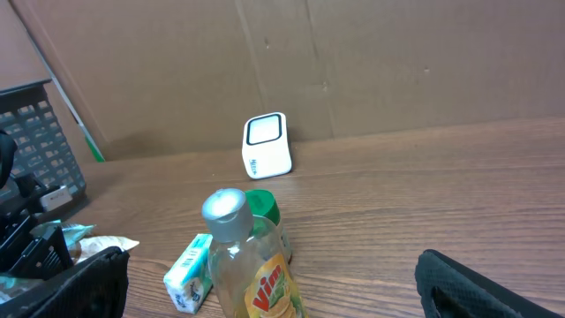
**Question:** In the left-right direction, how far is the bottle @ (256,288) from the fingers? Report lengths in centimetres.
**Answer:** 1.7 cm left.

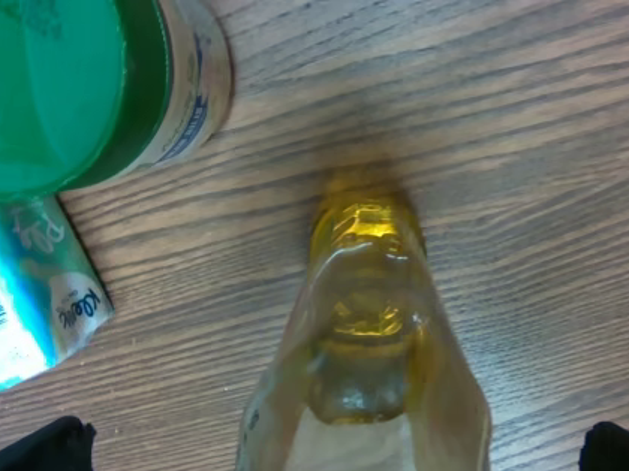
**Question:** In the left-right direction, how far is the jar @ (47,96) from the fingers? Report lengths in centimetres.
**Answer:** 6.4 cm left.

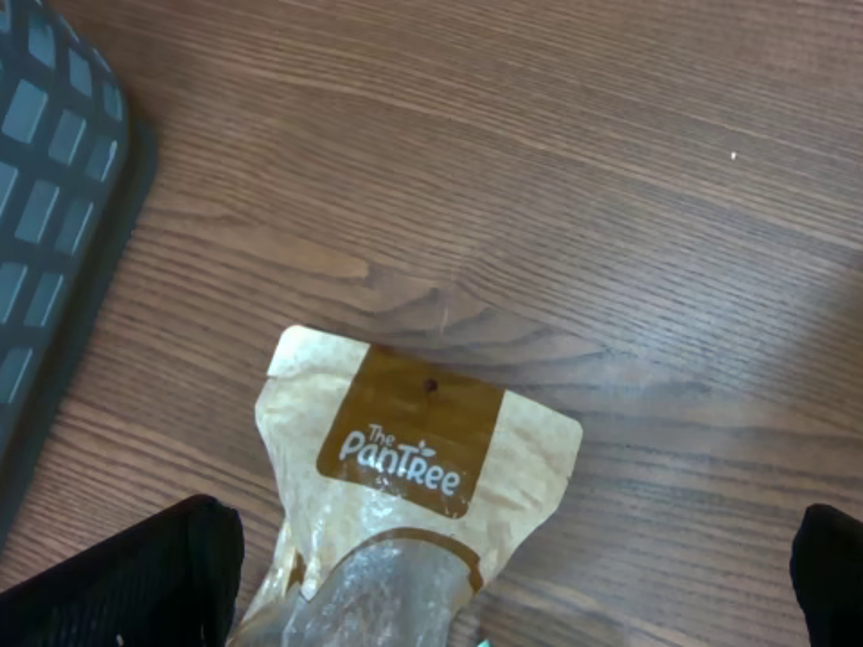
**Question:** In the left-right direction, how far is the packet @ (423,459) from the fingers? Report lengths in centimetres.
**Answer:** 3.7 cm left.

